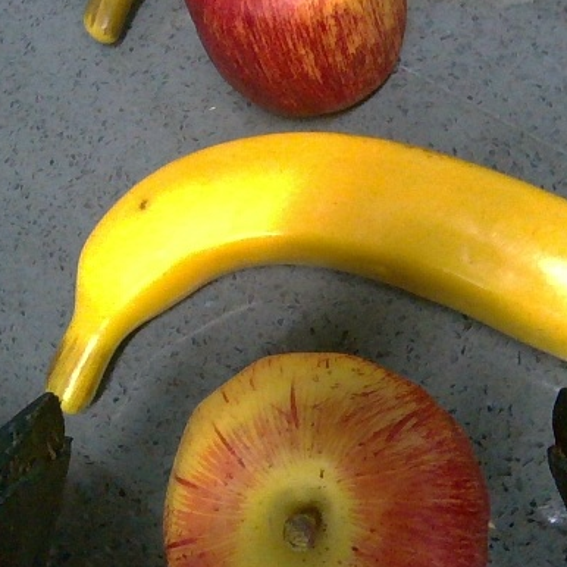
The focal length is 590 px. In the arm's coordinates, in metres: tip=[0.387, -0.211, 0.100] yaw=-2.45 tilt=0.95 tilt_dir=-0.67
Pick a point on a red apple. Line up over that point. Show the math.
Red apple: pixel (323, 503)
Spot straight below the gripper: (304, 409)
Gap right in the image ~ 0.003 m
Gap up in the image ~ -0.017 m
Image right, in the arm's axes = (cos(yaw), sin(yaw)) = (cos(-2.45), sin(-2.45)) = (-0.770, -0.638)
Image up, in the arm's axes = (-sin(yaw), cos(yaw)) = (0.638, -0.770)
Move = gap right * image right + gap up * image up = 0.003 * (-0.770, -0.638) + (-0.017) * (0.638, -0.770) = (-0.013, 0.011) m
Goal = tip + move = (0.387, -0.211) + (-0.013, 0.011) = (0.374, -0.200) m
Length of the move = sqrt((-0.013)**2 + 0.011**2) = 0.017 m
Lined up before moving (within 0.02 m)? 0.017 < 0.02, so yes
